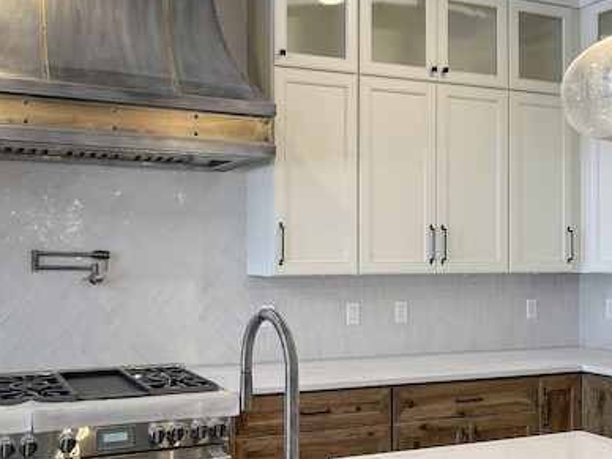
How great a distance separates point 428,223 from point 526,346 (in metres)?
1.10

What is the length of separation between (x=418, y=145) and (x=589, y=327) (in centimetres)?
160

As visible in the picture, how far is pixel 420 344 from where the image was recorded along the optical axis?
12.8 ft

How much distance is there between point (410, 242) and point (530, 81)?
3.54 ft

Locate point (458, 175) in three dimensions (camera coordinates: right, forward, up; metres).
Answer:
(0.72, 3.70, 0.25)

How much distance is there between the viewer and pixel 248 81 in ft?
10.2

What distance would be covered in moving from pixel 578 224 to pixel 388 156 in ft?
3.87

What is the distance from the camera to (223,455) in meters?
2.73

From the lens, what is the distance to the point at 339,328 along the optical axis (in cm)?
371

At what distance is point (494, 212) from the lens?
3782mm

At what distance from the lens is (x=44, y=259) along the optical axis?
3096 mm

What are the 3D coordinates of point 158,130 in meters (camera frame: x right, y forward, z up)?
(-0.55, 2.81, 0.37)

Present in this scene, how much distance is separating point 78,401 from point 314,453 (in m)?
0.96

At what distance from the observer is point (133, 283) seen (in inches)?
129

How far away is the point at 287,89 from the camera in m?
3.30

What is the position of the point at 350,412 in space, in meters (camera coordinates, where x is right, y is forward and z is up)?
(0.18, 3.04, -0.74)

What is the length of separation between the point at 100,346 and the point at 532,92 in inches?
96.0

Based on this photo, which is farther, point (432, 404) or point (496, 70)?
point (496, 70)

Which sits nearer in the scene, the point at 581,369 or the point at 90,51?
the point at 90,51

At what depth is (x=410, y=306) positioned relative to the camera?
3.90m
